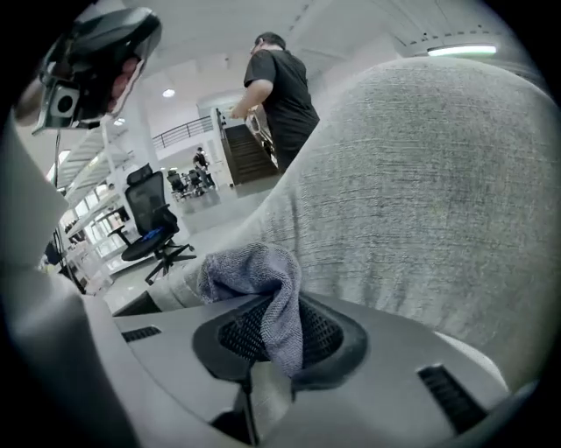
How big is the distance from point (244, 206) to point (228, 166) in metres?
1.93

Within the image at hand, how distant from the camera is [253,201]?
210.5 centimetres

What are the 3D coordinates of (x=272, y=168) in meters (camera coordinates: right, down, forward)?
(-0.365, -1.841, 3.947)

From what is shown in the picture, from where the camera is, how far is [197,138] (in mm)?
5590

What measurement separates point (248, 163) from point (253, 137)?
202.4 centimetres

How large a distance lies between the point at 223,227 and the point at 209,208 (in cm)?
38.7

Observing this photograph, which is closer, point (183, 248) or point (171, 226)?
point (171, 226)

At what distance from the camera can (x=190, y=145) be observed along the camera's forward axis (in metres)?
5.58

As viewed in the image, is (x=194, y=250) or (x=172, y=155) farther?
(x=172, y=155)

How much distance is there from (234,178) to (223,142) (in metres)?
1.08

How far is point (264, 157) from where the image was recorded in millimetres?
4249

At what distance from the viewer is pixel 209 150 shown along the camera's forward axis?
6055mm

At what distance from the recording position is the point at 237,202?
2.01 m

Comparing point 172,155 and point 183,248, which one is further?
point 172,155

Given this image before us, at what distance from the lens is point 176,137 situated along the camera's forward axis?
16.700ft

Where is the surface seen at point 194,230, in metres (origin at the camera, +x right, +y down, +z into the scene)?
(-1.457, 0.059, 1.917)

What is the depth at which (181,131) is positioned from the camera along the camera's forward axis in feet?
16.69

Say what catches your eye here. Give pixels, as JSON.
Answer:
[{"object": "cloth", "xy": [252, 279]}]
